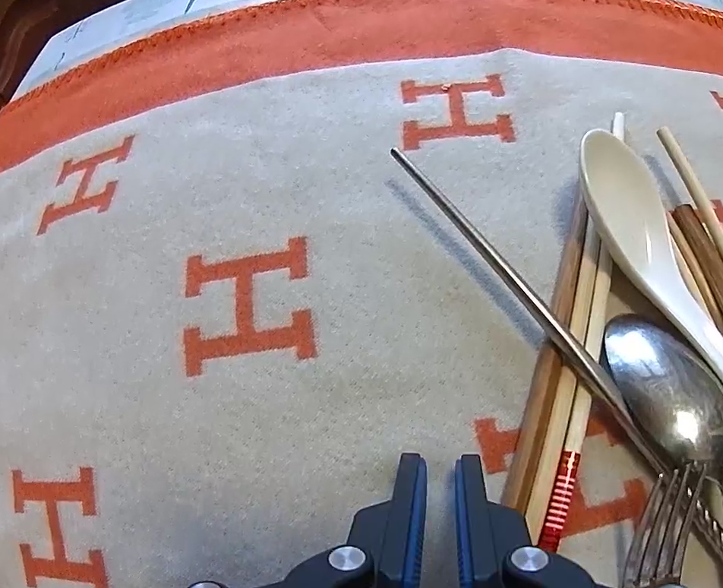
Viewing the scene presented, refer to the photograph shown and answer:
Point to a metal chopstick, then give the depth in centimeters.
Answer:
[496, 267], 14.8 centimeters

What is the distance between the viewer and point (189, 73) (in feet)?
0.733

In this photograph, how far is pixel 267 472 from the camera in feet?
0.428

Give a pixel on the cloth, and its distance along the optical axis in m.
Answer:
(230, 207), 0.175 m

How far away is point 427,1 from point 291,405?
0.231 m

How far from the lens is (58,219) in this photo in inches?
7.43

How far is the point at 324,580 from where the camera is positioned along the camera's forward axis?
0.231ft

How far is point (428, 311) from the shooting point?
5.79 inches

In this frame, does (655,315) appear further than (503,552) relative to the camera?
Yes

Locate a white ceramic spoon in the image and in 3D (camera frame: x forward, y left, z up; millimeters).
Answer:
(648, 245), at (138, -97, 19)

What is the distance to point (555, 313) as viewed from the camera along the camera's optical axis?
0.458ft

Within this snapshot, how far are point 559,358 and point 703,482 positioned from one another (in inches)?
2.47

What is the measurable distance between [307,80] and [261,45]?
0.161 feet

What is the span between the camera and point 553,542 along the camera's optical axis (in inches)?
4.20

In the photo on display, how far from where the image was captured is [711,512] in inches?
3.99

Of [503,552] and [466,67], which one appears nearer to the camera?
[503,552]

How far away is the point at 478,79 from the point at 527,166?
2.26 inches

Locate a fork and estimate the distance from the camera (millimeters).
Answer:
(667, 526), 103 millimeters

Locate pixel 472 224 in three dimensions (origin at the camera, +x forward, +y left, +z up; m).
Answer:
(0.156, -0.037, 0.024)

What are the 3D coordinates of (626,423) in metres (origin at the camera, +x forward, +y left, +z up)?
(0.117, -0.077, -0.038)

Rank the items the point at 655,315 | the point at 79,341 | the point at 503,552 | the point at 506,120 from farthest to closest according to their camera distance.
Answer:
the point at 506,120
the point at 79,341
the point at 655,315
the point at 503,552
